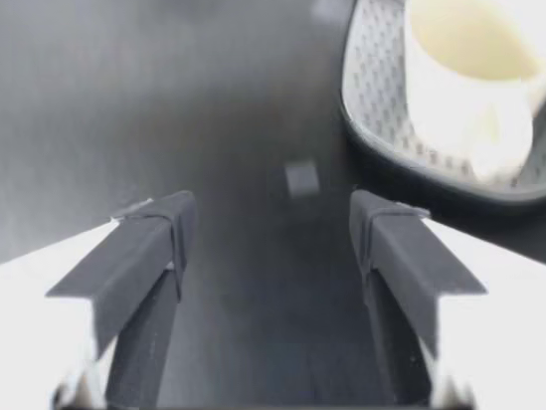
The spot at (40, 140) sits seventeen inches from the camera.
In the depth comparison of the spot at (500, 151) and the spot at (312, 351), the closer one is the spot at (500, 151).
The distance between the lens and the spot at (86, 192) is seventeen inches.
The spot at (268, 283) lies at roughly fifteen inches from the camera.
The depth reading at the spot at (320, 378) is fourteen inches.
